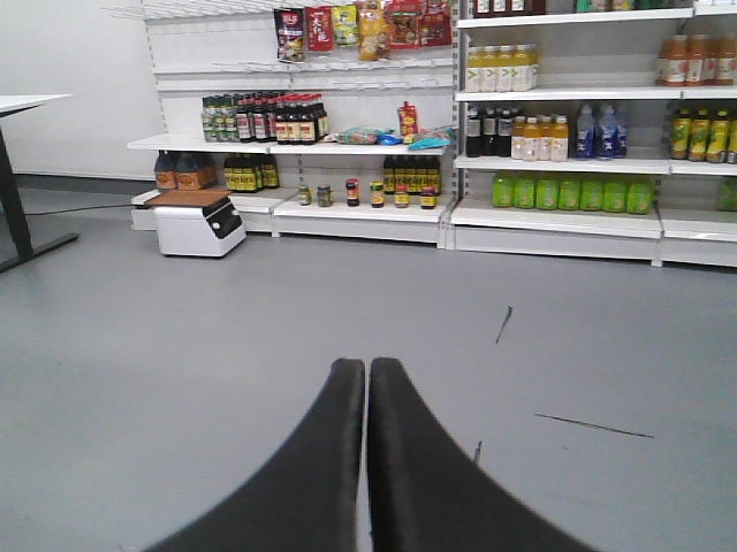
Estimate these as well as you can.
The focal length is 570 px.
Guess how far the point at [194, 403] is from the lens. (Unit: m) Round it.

1.61 m, roughly.

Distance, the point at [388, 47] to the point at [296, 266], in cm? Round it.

Roughly 120 cm.

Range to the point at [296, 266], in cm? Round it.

The camera is 248 cm from the point at [296, 266].

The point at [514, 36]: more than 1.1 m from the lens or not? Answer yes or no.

Yes

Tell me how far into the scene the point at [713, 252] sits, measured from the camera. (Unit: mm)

Looks like 2320 mm.

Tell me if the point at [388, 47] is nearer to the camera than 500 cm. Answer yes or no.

Yes

